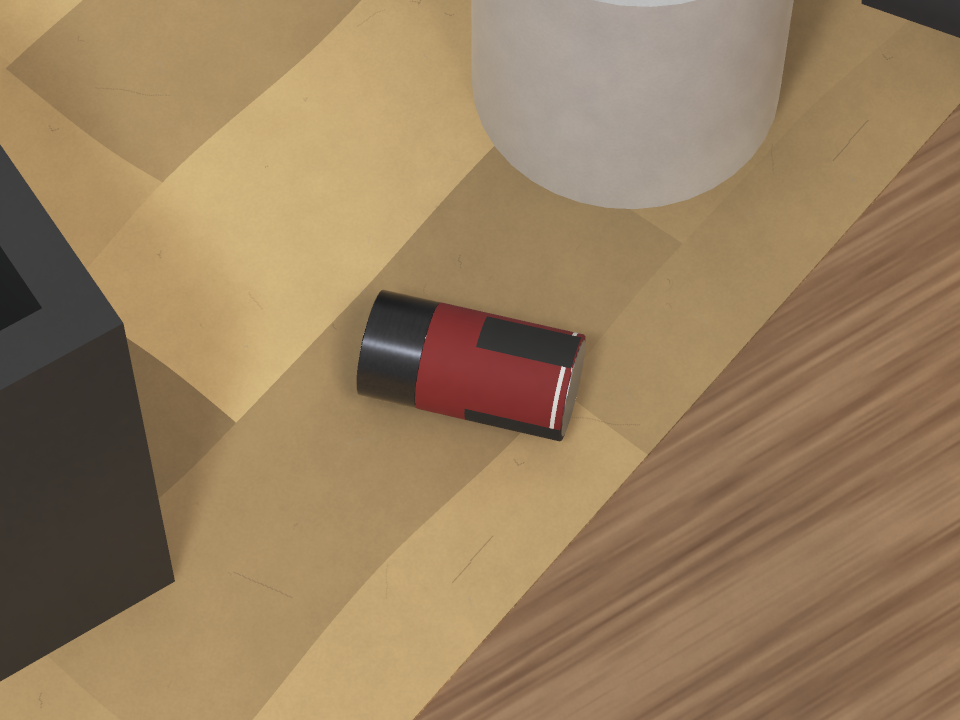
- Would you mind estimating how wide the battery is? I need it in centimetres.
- 2.5 cm
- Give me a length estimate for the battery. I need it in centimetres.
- 5.2 cm
